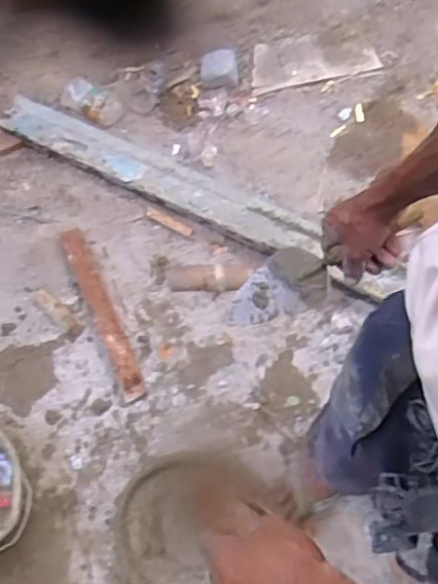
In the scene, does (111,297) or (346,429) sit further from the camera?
(111,297)

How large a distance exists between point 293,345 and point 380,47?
39.51 inches

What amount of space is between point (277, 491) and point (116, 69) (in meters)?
1.304

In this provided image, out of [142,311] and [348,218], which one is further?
[142,311]

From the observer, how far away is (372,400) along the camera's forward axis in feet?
1.791

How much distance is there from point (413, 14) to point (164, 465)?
1.589 m

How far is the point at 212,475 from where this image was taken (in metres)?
1.198

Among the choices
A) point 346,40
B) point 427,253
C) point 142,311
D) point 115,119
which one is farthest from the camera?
point 346,40

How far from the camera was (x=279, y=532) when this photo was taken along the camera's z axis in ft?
1.749

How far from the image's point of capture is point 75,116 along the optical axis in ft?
5.265

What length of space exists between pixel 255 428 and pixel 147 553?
14.58 inches

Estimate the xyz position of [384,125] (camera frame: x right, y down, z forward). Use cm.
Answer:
(46.4, -47.4, 169.2)

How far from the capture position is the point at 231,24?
1.902 m

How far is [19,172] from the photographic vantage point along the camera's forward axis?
63.02 inches

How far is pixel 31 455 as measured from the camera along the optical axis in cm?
138.2

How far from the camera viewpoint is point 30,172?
1.598 m

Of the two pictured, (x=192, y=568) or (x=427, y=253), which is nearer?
(x=427, y=253)

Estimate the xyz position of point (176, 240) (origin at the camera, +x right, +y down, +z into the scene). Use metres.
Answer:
(-0.111, -0.134, 1.534)

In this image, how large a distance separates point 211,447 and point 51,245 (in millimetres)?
639

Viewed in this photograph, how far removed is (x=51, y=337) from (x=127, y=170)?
1.507 feet

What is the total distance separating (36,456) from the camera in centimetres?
137.6

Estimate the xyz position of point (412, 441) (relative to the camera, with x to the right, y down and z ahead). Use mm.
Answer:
(145, 110, 487)

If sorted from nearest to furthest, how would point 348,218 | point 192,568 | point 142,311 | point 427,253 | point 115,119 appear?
point 427,253 < point 348,218 < point 192,568 < point 142,311 < point 115,119
